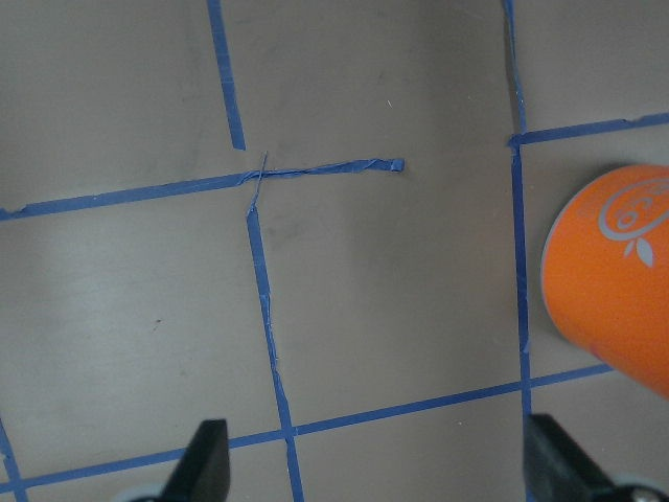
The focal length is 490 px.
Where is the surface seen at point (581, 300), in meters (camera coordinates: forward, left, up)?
(0.392, -0.199, -0.039)

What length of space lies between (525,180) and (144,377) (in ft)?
1.251

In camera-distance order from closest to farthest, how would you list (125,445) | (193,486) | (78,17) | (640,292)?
(193,486) → (640,292) → (78,17) → (125,445)

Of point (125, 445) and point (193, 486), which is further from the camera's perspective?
point (125, 445)

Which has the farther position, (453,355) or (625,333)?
(453,355)

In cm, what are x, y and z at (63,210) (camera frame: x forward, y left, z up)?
(38.9, 21.9, 3.4)

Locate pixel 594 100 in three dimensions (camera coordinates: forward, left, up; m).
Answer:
(0.431, -0.230, 0.135)

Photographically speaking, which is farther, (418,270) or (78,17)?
(418,270)

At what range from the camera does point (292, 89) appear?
39.4cm

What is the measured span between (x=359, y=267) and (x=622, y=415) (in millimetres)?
329

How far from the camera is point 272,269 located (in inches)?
16.62

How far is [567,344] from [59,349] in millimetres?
469

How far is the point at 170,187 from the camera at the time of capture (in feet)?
1.301

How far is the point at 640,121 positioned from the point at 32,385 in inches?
23.11

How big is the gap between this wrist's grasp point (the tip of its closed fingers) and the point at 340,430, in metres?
0.323

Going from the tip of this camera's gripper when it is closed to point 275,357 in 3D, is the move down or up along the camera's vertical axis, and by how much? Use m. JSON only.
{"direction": "down", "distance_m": 0.037}

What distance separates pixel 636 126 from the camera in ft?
1.449

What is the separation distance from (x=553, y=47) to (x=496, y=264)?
7.64 inches

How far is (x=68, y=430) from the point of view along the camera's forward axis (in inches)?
16.81

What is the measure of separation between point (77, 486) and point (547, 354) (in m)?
0.459

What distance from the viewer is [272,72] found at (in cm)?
38.9

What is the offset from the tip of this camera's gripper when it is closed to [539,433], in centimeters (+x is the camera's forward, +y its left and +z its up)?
(-2.7, -4.4, 0.8)

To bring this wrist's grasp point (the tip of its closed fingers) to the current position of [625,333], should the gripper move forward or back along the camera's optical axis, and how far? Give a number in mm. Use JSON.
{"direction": "forward", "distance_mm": 186}

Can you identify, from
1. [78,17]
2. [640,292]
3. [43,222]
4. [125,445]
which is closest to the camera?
[640,292]

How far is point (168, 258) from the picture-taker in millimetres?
408

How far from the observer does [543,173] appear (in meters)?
0.438

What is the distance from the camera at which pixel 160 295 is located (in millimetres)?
414
